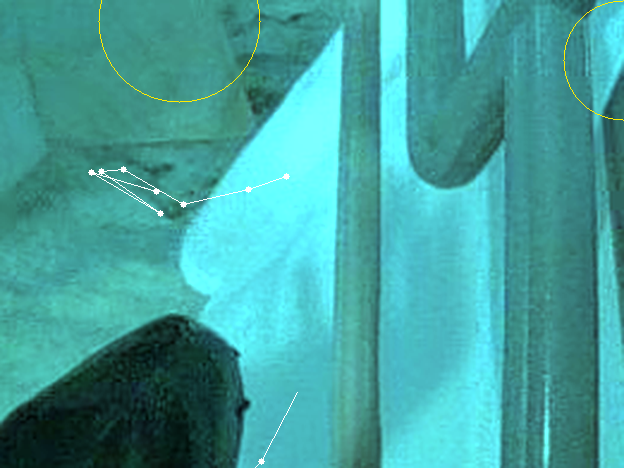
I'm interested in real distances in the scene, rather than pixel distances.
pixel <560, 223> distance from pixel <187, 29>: 38 inches
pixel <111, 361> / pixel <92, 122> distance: 35 inches
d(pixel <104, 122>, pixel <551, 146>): 35 inches
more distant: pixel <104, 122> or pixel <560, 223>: pixel <104, 122>
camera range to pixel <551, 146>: 4 inches
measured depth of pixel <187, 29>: 41 inches
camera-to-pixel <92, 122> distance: 37 inches
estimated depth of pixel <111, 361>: 4 inches
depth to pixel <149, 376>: 3 inches
